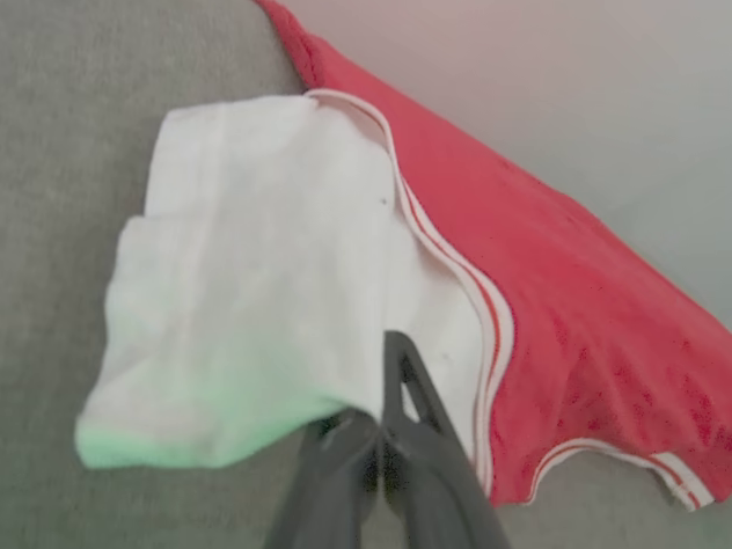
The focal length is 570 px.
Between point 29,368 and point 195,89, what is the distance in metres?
0.120

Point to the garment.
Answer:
[591, 349]

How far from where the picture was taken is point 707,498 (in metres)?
0.316

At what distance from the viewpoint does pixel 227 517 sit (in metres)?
0.153

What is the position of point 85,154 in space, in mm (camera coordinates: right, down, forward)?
(-86, -37, 174)

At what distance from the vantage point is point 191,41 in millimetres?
227

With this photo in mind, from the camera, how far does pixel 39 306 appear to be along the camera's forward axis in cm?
14.7

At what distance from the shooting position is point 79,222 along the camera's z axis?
6.43 inches

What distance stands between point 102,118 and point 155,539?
0.127 metres

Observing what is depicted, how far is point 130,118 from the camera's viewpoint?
7.48 inches

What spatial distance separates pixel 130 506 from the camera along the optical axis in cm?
14.0

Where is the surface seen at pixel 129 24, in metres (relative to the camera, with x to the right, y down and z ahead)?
(-0.088, -0.093, 0.211)

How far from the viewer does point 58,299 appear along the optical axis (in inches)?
5.94

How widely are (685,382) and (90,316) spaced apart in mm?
263
